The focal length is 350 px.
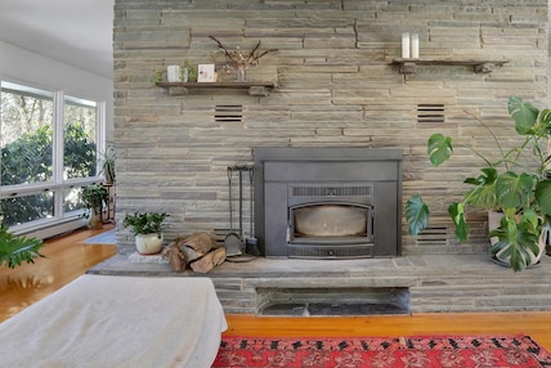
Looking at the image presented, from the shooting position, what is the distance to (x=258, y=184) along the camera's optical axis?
291 cm

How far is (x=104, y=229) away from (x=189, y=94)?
3.50 m

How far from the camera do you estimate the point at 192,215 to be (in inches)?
121

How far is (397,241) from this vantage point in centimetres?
273

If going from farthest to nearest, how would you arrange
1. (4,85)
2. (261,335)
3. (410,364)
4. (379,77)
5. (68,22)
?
(4,85) > (68,22) > (379,77) > (261,335) > (410,364)

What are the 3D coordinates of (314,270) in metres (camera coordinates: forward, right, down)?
(2.58, 0.30, 0.62)

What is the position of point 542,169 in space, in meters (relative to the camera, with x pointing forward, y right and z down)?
(2.32, 1.96, -0.10)

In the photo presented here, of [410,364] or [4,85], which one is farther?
[4,85]

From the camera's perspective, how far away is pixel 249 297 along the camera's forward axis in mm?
2582

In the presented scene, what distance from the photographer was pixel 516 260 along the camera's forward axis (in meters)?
2.13

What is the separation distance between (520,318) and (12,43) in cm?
571

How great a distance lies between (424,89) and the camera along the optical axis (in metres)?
2.71

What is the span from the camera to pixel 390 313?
243cm

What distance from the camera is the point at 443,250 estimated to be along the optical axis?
2.78m

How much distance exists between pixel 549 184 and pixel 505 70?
1.14 meters

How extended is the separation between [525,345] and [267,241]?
1.84 m

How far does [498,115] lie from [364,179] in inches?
49.1

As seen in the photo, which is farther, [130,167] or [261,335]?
[130,167]

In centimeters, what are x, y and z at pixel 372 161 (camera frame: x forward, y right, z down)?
(271, 78, -18)

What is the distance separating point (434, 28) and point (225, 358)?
276 cm

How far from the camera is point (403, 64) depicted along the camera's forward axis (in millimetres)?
2594

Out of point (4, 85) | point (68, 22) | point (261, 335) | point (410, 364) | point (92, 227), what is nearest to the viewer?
point (410, 364)

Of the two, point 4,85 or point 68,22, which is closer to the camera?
point 68,22
